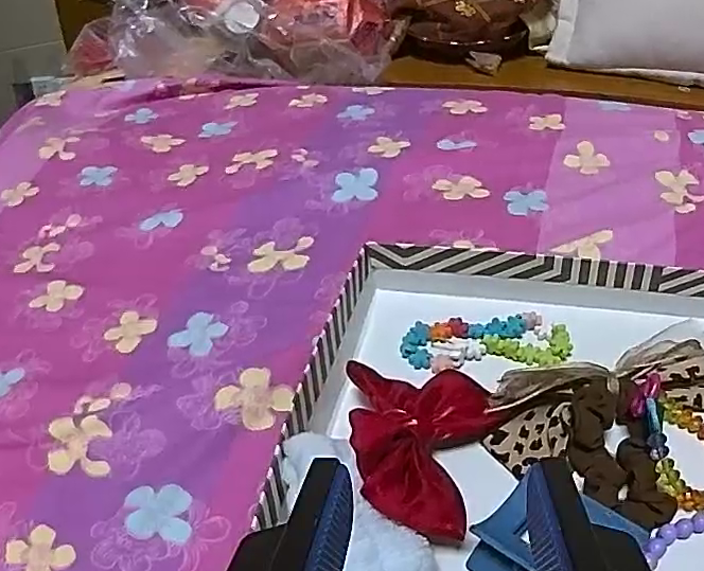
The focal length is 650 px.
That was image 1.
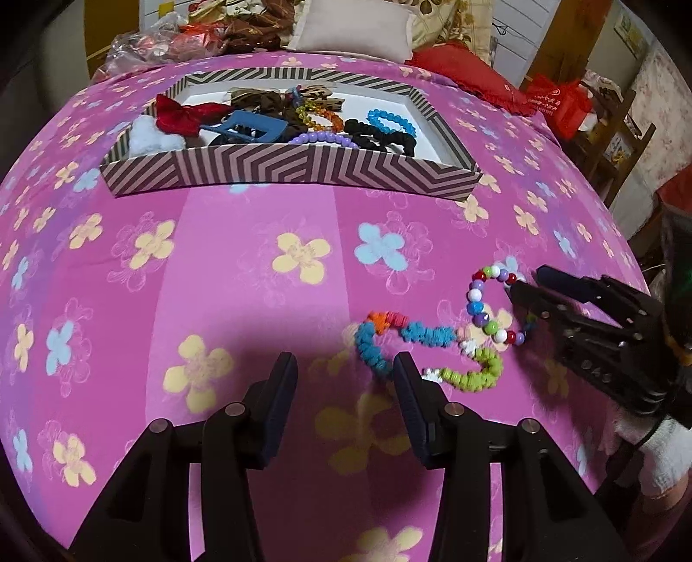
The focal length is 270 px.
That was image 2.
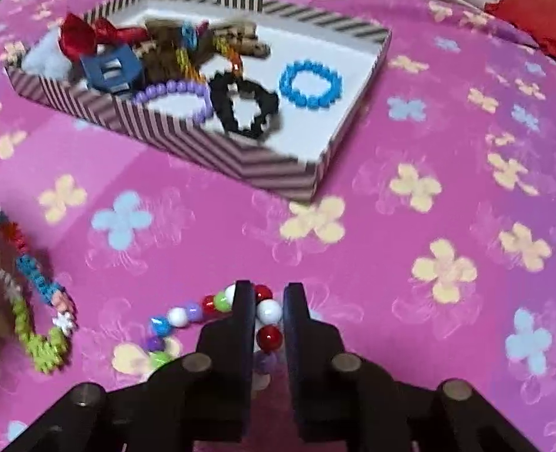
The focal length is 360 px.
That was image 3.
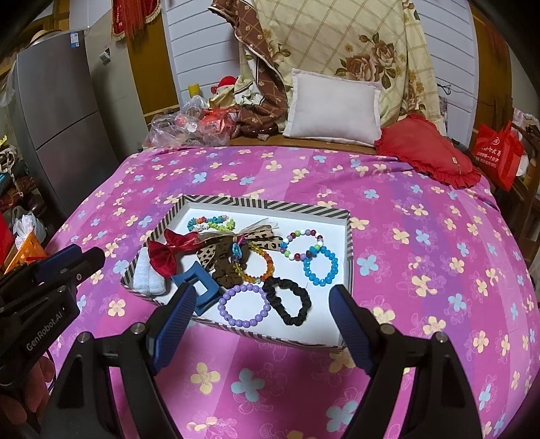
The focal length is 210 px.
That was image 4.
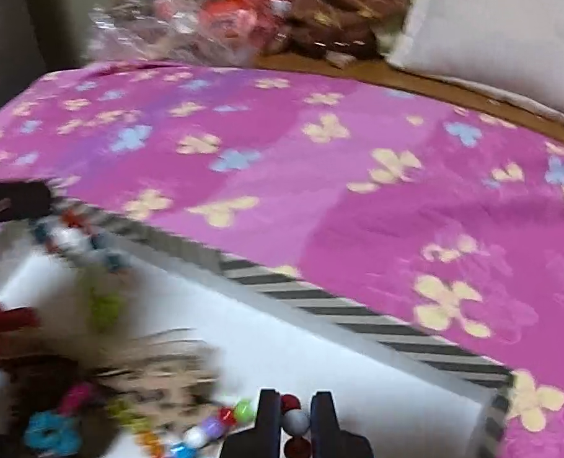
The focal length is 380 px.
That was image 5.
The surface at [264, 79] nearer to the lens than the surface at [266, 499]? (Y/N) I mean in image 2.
N
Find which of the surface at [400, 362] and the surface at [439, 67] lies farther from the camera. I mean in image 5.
the surface at [439, 67]
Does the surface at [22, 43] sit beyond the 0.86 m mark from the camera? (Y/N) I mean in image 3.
N
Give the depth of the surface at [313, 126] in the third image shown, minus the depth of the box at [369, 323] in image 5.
0.104 m
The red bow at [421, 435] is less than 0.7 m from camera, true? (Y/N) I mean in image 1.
Y
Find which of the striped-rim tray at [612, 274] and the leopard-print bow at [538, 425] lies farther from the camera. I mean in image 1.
the striped-rim tray
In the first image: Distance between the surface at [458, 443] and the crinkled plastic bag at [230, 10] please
approx. 0.730 m
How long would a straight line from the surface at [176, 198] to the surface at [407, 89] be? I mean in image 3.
approx. 0.235 m
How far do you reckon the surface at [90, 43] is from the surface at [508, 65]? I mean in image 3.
approx. 0.513 m
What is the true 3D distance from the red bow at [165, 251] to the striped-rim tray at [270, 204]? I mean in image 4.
approx. 0.197 m
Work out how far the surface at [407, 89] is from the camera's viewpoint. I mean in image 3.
approx. 0.308 m
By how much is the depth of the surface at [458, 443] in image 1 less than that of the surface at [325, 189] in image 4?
0.111 m
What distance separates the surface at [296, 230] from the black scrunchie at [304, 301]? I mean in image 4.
approx. 0.147 m
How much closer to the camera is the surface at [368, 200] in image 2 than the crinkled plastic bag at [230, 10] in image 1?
0.640 m
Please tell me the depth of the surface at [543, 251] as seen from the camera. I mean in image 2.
approx. 0.222 m
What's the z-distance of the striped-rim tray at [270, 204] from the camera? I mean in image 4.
approx. 0.368 m
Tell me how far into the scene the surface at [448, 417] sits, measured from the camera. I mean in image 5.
approx. 0.145 m
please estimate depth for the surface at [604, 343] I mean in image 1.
approx. 0.360 m
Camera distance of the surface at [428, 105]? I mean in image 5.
approx. 0.387 m
